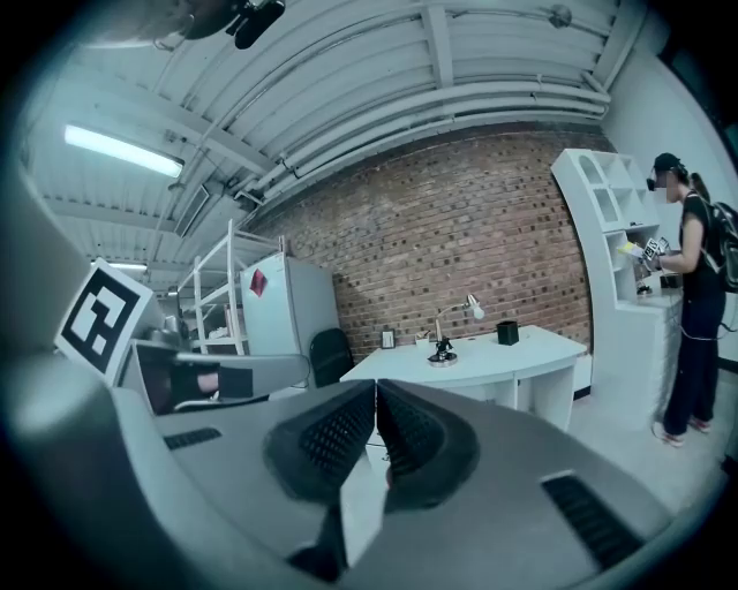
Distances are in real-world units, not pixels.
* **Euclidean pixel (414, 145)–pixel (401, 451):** 1.96m
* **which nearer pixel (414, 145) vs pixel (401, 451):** Pixel (401, 451)
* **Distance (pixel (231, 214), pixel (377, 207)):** 1.99m
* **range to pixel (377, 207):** 1.42m
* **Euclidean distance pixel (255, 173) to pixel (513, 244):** 2.58m
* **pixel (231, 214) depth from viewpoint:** 1.82m
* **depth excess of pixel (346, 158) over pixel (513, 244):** 0.31m
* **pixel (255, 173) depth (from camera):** 1.49m
